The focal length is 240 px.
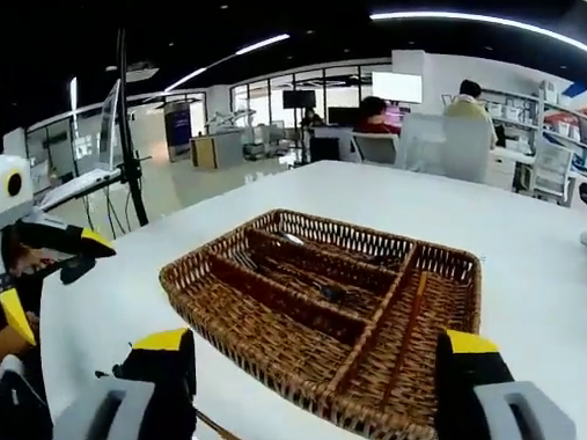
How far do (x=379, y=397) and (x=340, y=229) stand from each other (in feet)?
0.857

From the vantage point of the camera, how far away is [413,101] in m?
2.411

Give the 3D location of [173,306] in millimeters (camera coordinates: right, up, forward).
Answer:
(-165, -115, 289)

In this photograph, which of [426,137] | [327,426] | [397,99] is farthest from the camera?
[397,99]

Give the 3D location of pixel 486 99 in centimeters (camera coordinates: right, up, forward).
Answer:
(349.5, 229.3, 304.8)

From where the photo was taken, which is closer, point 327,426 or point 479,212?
point 327,426

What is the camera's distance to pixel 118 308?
28.1 cm

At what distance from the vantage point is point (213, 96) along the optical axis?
5328 millimetres

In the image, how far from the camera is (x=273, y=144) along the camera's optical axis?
516.9 centimetres

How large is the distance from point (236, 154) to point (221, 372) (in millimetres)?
5026

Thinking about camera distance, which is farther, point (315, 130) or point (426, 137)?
point (315, 130)

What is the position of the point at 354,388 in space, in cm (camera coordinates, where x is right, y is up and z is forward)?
(5.1, -14.9, 17.4)

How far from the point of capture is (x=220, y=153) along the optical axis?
456.7 centimetres

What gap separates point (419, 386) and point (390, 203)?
0.493 m

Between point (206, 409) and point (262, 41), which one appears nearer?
point (206, 409)

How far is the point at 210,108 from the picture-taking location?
17.655 feet

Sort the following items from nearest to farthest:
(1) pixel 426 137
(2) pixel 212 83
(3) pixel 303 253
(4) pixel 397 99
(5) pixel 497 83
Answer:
(3) pixel 303 253, (1) pixel 426 137, (4) pixel 397 99, (5) pixel 497 83, (2) pixel 212 83

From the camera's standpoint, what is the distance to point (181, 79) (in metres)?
4.712

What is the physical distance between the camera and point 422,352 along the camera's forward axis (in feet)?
0.645

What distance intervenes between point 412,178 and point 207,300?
31.62 inches

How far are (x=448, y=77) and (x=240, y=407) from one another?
5.206 m

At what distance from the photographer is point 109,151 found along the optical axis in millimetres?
487

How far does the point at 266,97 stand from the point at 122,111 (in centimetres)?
535.2
